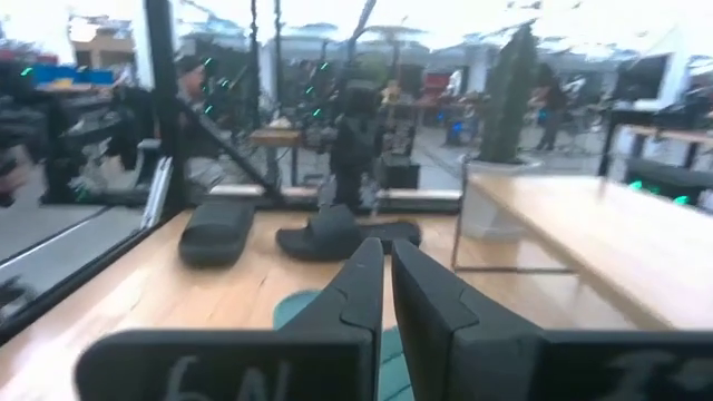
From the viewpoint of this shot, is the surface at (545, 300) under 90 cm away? yes
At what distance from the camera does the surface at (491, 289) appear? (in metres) 0.496
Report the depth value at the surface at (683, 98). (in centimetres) 305.9
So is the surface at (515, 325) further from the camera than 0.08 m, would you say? no
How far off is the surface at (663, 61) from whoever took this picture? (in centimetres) 315.6
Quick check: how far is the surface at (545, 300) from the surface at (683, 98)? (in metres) 3.748
